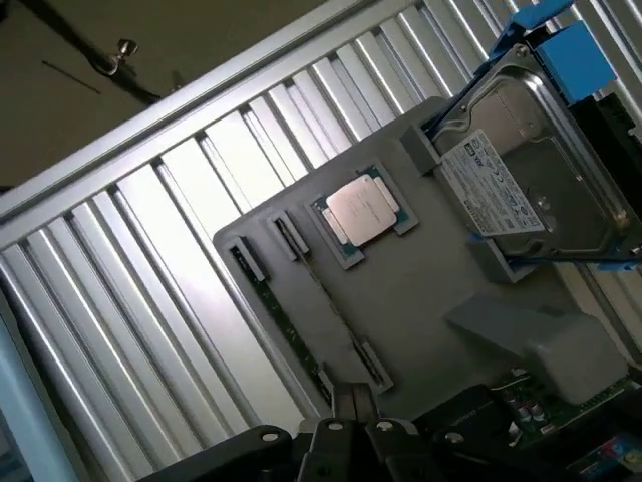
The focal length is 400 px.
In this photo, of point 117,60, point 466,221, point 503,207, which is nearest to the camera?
point 503,207

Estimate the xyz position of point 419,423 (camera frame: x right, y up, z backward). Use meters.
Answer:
(0.067, -0.120, -0.265)

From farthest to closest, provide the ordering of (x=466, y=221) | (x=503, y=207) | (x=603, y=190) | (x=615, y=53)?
(x=615, y=53) → (x=466, y=221) → (x=503, y=207) → (x=603, y=190)

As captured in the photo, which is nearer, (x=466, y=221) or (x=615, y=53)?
(x=466, y=221)

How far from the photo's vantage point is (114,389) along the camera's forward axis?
0.30 meters

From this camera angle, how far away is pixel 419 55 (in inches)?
12.23

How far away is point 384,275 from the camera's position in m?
0.30

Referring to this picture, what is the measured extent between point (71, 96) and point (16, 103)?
0.17m

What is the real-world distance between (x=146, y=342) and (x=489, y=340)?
0.24m

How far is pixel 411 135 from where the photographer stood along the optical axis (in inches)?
10.63

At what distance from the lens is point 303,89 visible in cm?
30.8

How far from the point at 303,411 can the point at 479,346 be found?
14.2 centimetres

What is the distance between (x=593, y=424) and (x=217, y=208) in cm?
32.6

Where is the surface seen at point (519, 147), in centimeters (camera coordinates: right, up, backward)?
(9.2, 4.6, -18.2)

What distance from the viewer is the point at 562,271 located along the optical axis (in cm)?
30.3

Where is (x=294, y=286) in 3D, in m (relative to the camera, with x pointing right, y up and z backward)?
(-0.019, -0.031, -0.296)

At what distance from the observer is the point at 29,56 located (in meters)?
1.14

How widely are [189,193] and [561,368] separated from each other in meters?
0.26

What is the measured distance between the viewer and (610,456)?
0.27 meters

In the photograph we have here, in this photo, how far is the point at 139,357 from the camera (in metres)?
0.30

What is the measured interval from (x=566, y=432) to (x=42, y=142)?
4.486 feet

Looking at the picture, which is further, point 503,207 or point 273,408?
point 273,408

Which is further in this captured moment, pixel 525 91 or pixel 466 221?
pixel 466 221
